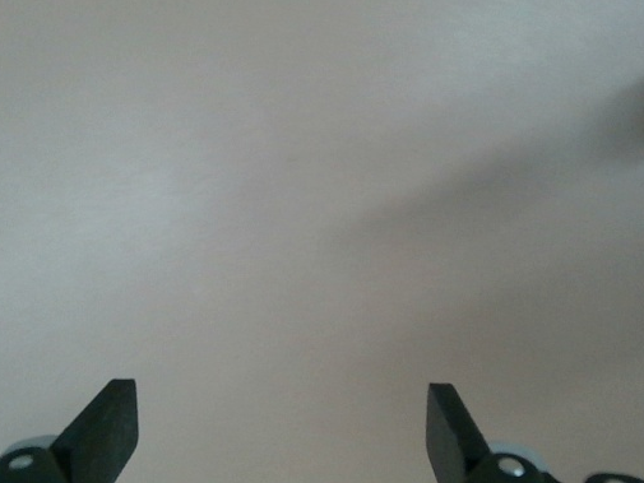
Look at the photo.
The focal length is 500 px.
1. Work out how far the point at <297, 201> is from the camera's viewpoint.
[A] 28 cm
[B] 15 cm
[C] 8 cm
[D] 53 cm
[D] 53 cm
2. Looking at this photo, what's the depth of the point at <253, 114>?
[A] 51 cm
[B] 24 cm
[A] 51 cm
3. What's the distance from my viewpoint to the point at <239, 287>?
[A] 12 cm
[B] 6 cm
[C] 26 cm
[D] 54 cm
[D] 54 cm
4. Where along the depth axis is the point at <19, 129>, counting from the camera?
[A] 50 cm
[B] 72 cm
[A] 50 cm
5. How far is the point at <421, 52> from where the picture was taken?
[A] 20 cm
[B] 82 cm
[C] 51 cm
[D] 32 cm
[C] 51 cm
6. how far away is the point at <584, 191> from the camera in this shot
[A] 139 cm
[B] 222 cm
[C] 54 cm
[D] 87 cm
[C] 54 cm
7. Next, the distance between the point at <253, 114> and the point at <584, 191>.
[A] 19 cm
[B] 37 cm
[B] 37 cm
